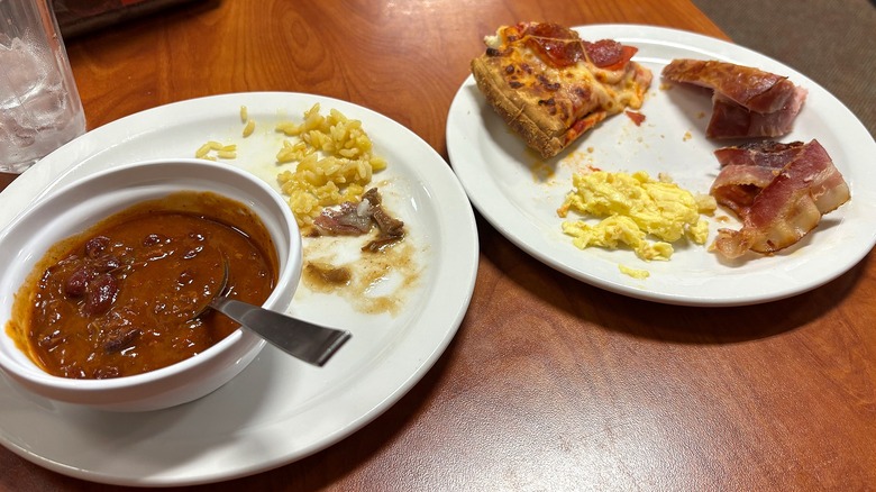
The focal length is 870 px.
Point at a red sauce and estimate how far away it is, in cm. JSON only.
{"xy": [142, 287], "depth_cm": 35.2}
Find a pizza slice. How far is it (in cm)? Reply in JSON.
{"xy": [557, 81], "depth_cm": 51.1}
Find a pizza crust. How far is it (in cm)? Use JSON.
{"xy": [520, 111], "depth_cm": 48.8}
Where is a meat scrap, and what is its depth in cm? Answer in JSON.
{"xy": [741, 98], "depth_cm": 49.8}
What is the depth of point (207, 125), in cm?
46.1
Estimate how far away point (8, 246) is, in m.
0.342
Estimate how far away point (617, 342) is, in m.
0.394
